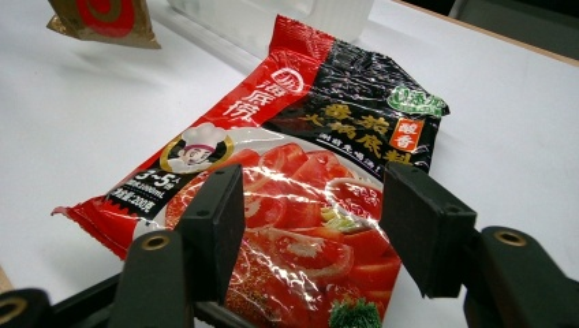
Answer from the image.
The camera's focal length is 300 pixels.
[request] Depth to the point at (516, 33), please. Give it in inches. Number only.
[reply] 55.0
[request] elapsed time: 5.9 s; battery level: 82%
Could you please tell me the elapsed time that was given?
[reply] The elapsed time given is 5.9 s.
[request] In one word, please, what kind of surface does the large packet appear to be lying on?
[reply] Table
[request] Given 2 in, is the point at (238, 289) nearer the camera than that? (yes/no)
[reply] No.
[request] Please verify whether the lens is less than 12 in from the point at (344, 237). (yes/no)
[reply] Yes.
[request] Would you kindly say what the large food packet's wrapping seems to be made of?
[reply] The wrapping seems to be made of shiny, flexible plastic.
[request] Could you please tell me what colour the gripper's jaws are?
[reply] The gripper's jaws are black.
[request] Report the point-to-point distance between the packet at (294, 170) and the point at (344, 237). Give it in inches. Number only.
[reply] 1.6
